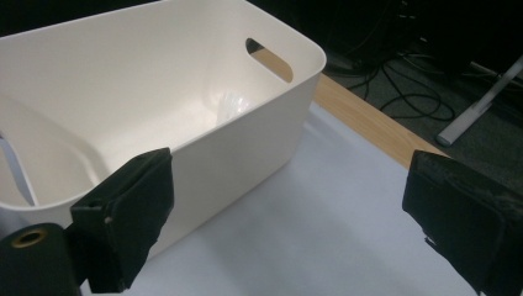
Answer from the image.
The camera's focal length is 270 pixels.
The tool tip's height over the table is 186 mm.
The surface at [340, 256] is 0 mm above the table.
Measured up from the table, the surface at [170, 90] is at 38 mm.
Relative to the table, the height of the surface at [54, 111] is 70 mm.
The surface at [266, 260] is 0 mm above the table.
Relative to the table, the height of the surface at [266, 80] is 73 mm.
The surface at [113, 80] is 80 mm above the table.
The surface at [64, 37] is 137 mm above the table.
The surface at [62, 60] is 118 mm above the table.
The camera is 276 mm above the table.
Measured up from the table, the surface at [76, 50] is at 124 mm.
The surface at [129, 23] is 135 mm above the table.
